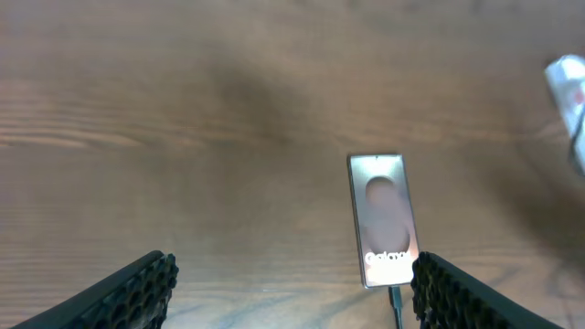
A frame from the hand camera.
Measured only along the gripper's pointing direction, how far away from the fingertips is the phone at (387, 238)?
~22.0 centimetres
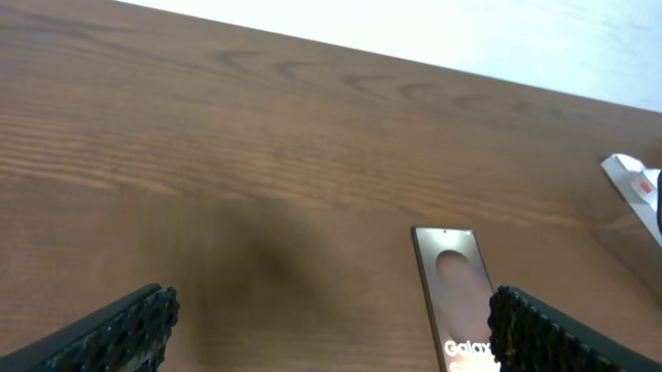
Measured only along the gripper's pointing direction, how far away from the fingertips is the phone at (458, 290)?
~19.6 centimetres
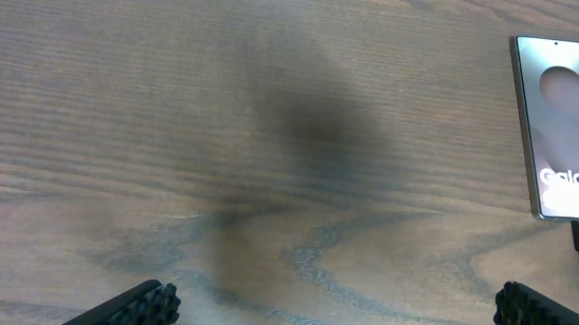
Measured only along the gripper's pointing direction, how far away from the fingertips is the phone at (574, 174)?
~17.6 centimetres
